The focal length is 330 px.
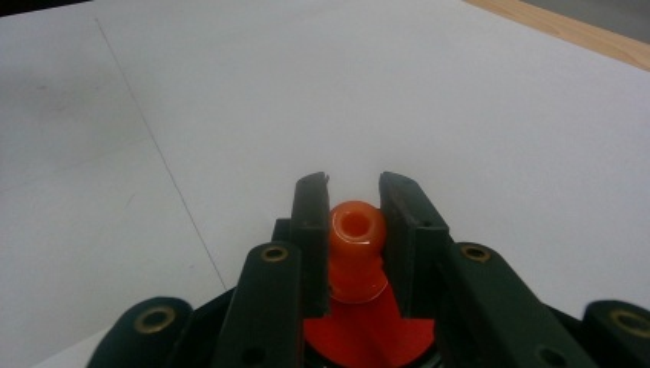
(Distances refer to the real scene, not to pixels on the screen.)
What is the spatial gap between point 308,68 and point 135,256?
164 millimetres

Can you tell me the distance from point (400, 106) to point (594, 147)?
10.6 centimetres

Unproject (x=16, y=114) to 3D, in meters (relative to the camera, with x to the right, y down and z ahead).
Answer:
(-0.193, -0.043, 0.207)

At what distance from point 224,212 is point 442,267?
110mm

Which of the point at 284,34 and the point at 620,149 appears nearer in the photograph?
the point at 620,149

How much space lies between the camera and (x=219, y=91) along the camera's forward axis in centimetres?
22.0

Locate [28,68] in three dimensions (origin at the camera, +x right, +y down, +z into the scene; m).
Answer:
(-0.218, -0.085, 0.244)

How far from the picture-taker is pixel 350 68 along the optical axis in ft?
0.773

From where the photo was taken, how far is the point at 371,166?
0.172m

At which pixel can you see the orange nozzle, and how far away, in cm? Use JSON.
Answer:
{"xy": [354, 230], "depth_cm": 9.4}

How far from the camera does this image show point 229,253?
0.461 feet

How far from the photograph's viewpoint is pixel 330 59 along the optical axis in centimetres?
24.4

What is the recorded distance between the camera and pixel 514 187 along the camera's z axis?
0.527ft

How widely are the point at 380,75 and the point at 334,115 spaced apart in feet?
0.178

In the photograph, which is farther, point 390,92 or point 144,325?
point 390,92

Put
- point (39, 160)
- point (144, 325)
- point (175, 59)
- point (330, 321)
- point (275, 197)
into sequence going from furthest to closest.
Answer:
point (175, 59), point (39, 160), point (275, 197), point (330, 321), point (144, 325)

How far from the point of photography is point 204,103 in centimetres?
21.1

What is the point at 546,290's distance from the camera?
0.127m
